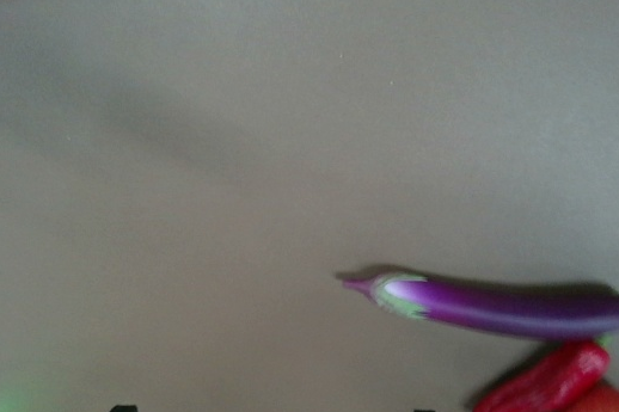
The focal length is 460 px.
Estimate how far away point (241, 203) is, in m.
0.41
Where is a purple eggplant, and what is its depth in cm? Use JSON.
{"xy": [509, 312], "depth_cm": 38.2}
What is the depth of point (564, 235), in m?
0.39
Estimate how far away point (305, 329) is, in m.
0.45
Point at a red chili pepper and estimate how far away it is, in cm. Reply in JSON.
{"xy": [557, 381], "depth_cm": 40.6}
